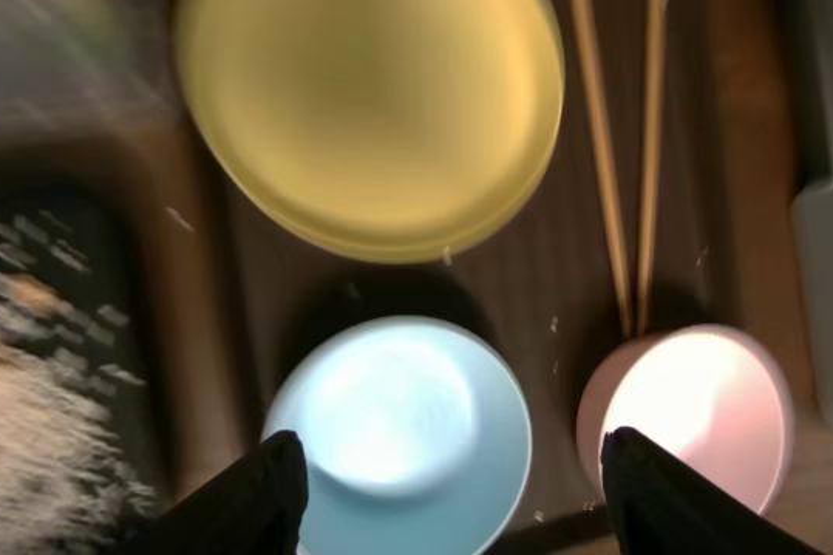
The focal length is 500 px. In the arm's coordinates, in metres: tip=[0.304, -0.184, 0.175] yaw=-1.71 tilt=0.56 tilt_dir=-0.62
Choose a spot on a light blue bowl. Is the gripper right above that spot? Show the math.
Light blue bowl: at (401, 402)
Spot straight below the gripper: (356, 356)
Error right in the picture ≈ 0.024 m
Error up in the picture ≈ -0.025 m
Picture right, in the arm's axes = (cos(yaw), sin(yaw)) = (cos(-1.71), sin(-1.71)) = (-0.139, -0.990)
Picture up, in the arm's axes = (-sin(yaw), cos(yaw)) = (0.990, -0.139)
Move = error right · picture right + error up · picture up = 0.024 · (-0.139, -0.990) + (-0.025) · (0.990, -0.139) = (-0.028, -0.020) m
Target = tip + move = (0.304, -0.184) + (-0.028, -0.020) = (0.276, -0.204) m
Length of the move = √((-0.028)² + (-0.020)²) = 0.034 m
Lined up (within 0.02 m)? 0.034 ≥ 0.02, so no
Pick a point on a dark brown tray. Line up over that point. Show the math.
Dark brown tray: at (524, 289)
Spot straight below the gripper: (356, 356)
Error right in the picture ≈ 0.096 m
Error up in the picture ≈ 0.035 m
Picture right, in the arm's axes = (cos(yaw), sin(yaw)) = (cos(-1.71), sin(-1.71)) = (-0.139, -0.990)
Picture up, in the arm's axes = (-sin(yaw), cos(yaw)) = (0.990, -0.139)
Move = error right · picture right + error up · picture up = 0.096 · (-0.139, -0.990) + 0.035 · (0.990, -0.139) = (0.021, -0.100) m
Target = tip + move = (0.304, -0.184) + (0.021, -0.100) = (0.325, -0.284) m
Length of the move = √(0.021² + (-0.100)²) = 0.102 m
Lined up before moving (within 0.02 m)? 0.102 ≥ 0.02, so no
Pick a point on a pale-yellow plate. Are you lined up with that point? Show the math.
Pale-yellow plate: at (376, 104)
Spot straight below the gripper: (356, 356)
Error right in the picture ≈ 0.009 m
Error up in the picture ≈ 0.131 m
Picture right, in the arm's axes = (cos(yaw), sin(yaw)) = (cos(-1.71), sin(-1.71)) = (-0.139, -0.990)
Picture up, in the arm's axes = (-sin(yaw), cos(yaw)) = (0.990, -0.139)
Move = error right · picture right + error up · picture up = 0.009 · (-0.139, -0.990) + 0.131 · (0.990, -0.139) = (0.128, -0.027) m
Target = tip + move = (0.304, -0.184) + (0.128, -0.027) = (0.432, -0.211) m
Length of the move = √(0.128² + (-0.027)²) = 0.131 m
Lined up (within 0.02 m)? 0.131 ≥ 0.02, so no
